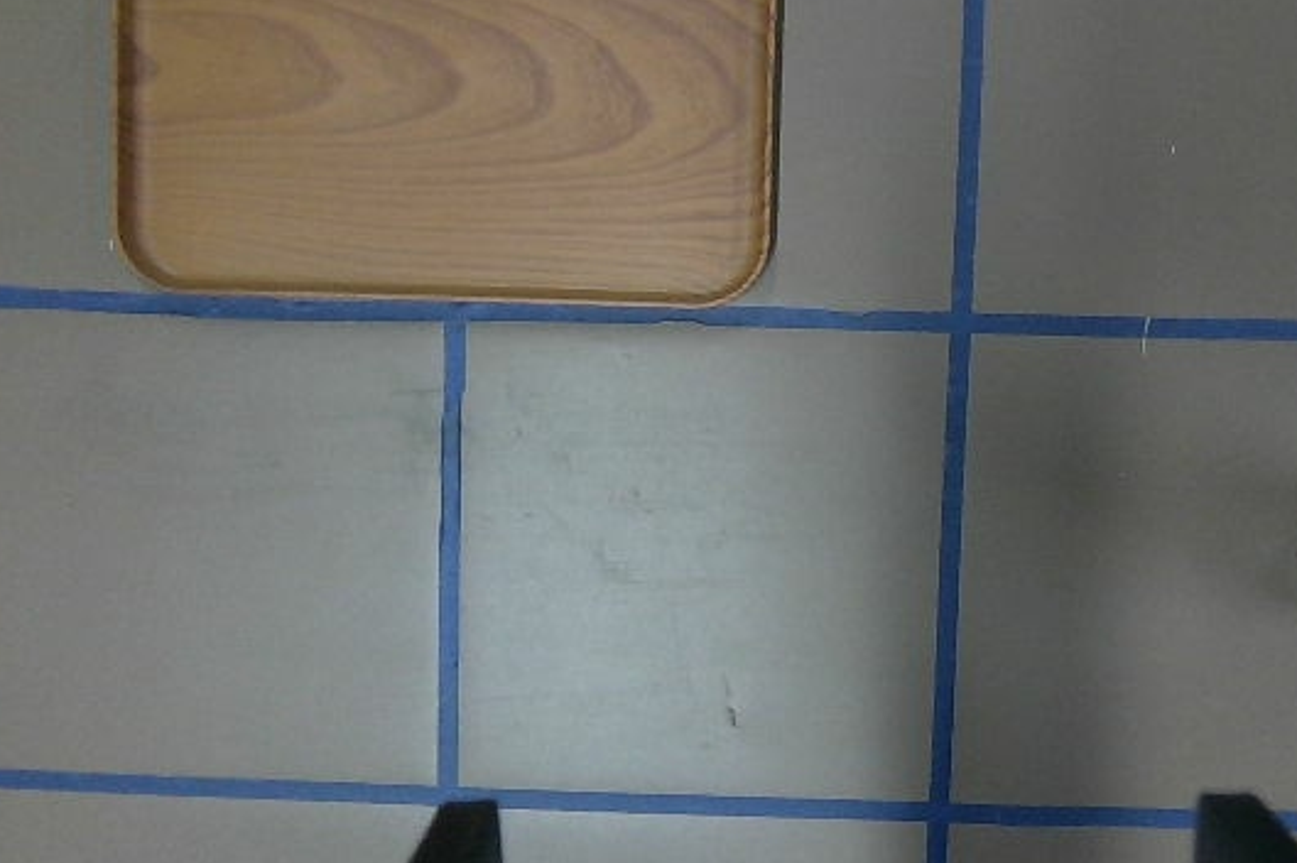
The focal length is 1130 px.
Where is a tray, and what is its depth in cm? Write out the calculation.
Pixel: (437, 57)
Endpoints: (120, 59), (777, 64)
Span in the image = √((777 − 120)² + (64 − 59)²) = 657 px
Physical span ≈ 31.0 cm
Distance = focal length × physical span / span in the image = 1130 × 31.0 / 657 = 53.3 cm
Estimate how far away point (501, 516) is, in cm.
54.8
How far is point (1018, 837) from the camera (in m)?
0.56
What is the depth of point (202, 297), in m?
0.54
